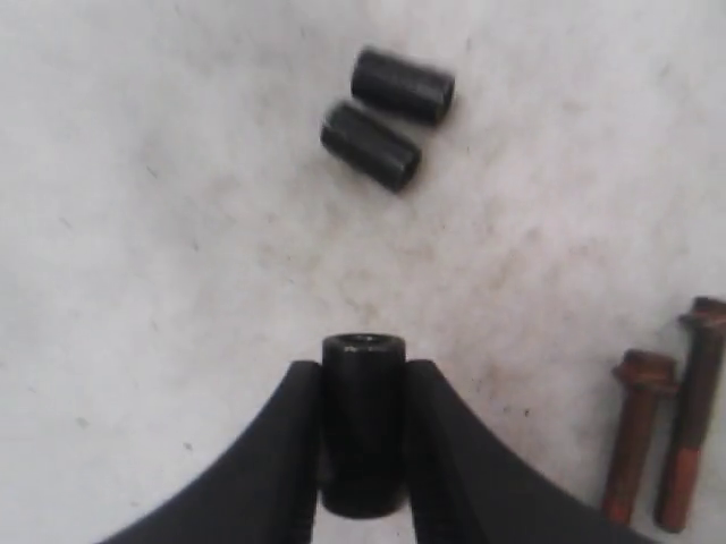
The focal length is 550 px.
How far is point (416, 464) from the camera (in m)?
0.101
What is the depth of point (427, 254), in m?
0.205
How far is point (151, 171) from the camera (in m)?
0.227
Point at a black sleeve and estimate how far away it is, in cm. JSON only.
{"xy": [363, 431], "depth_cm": 10.6}
